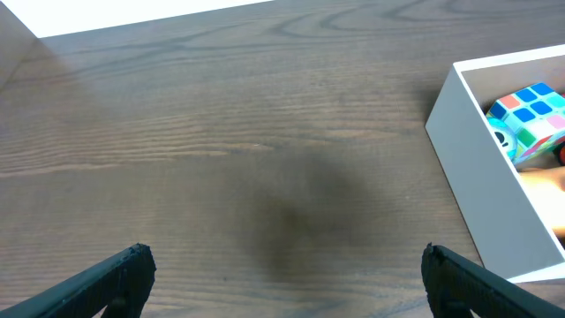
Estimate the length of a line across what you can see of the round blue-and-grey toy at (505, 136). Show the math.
Physical size ≈ 3.8 cm
Endpoints: (494, 117), (516, 152)
Size in pixels = √((516 - 494)² + (152 - 117)²) = 41 px
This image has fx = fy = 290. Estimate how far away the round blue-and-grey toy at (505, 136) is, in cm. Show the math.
Depth = focal length × physical size / size in pixels = 290 × 3.8 / 41 = 26.9 cm
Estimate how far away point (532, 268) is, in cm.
20.6
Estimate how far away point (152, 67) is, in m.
0.496
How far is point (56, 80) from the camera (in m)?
0.515
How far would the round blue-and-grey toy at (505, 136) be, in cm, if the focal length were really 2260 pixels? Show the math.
Depth = focal length × physical size / size in pixels = 2260 × 3.8 / 41 = 209.5 cm
